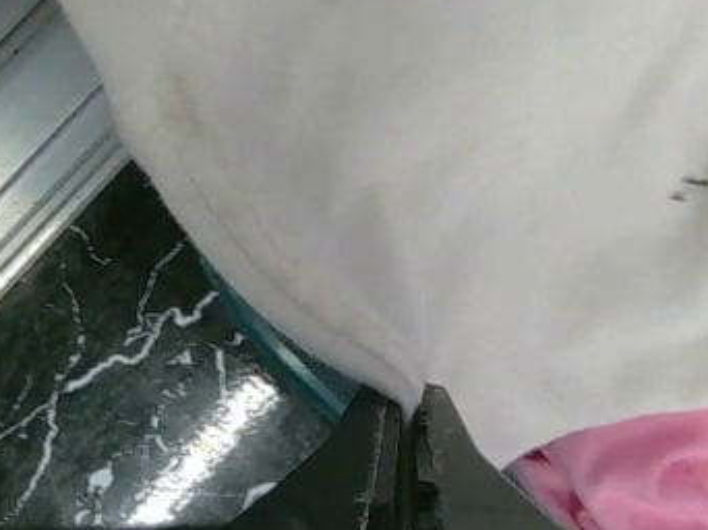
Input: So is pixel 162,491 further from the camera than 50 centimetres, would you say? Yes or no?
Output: no
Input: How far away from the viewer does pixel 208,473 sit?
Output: roughly 24.1 centimetres
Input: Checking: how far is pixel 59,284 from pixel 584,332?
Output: roughly 13.8 centimetres
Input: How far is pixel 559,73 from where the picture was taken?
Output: roughly 15.6 centimetres
